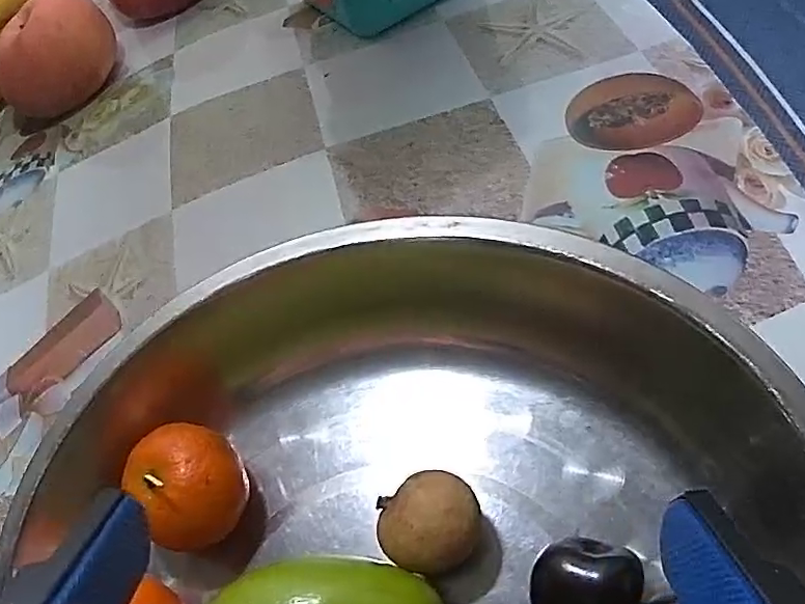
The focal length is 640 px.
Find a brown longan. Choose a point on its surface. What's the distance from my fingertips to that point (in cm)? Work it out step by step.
Where the fingertips would meet: at (405, 492), depth ≈ 12.9 cm
Brown longan: at (431, 520), depth ≈ 14.2 cm
Forward = object depth − fingertip depth = 14.2 − 12.9 = 1.3 cm
Right of the fingertips ≈ 0.6 cm
Down from the fingertips ≈ 1.0 cm
Distance = √(forward² + right² + down²) = √(1.3² + 0.6² + 1.0²) = 1.7 cm
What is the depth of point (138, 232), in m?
0.242
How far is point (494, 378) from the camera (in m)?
0.176
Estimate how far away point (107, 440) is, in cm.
17.4
